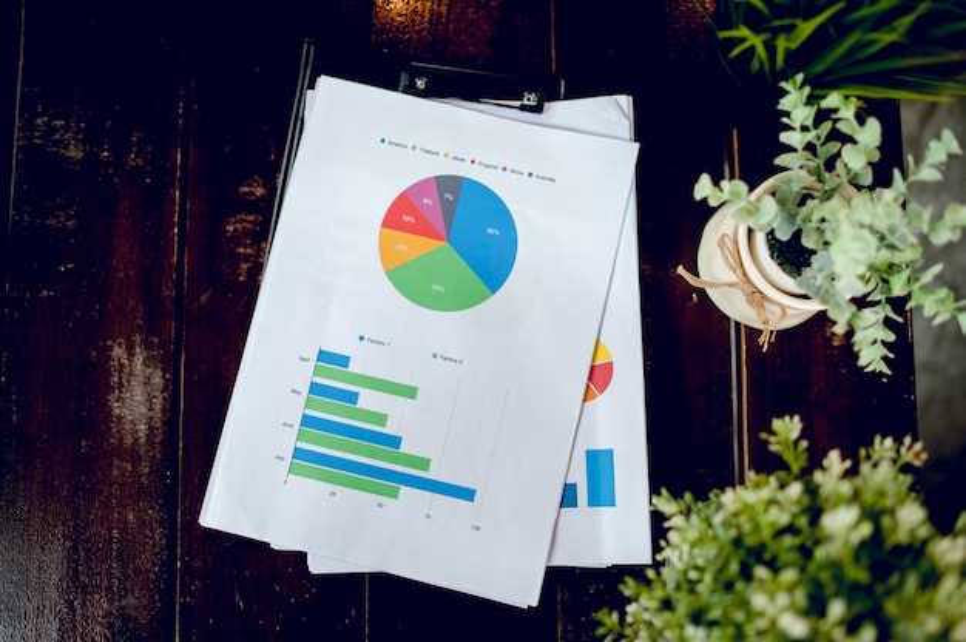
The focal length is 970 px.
Tell me the distance between the stack of paper at pixel (446, 346) and the clipboard at pixel (420, 88). Answer: 16.4 cm.
Let's figure out how wide the stack of paper is. Answer: 24.7 cm.
What is the depth value of the white ceramic pot? Answer: 56.3 cm.
